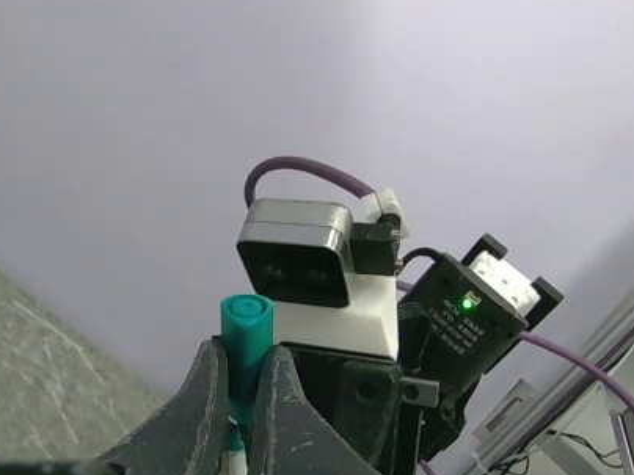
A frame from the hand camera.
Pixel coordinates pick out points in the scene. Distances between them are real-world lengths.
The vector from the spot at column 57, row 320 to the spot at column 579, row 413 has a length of 0.691m.
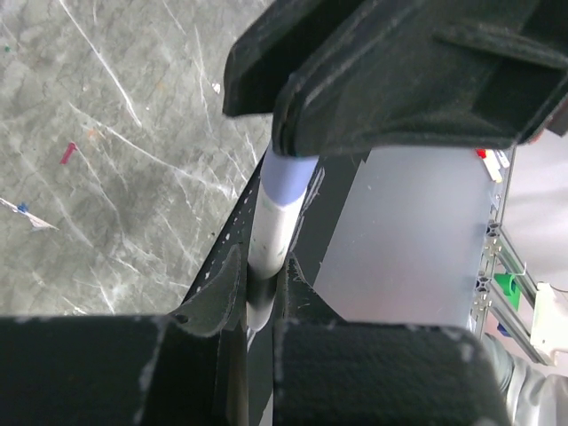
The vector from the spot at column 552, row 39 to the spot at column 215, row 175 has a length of 0.257m.
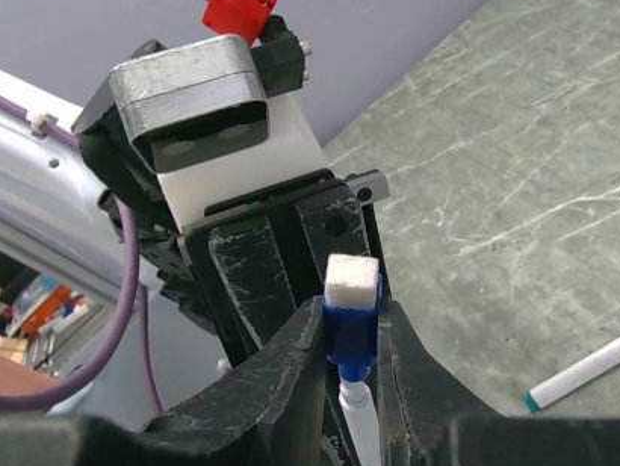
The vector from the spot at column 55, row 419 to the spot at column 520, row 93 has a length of 0.571m.
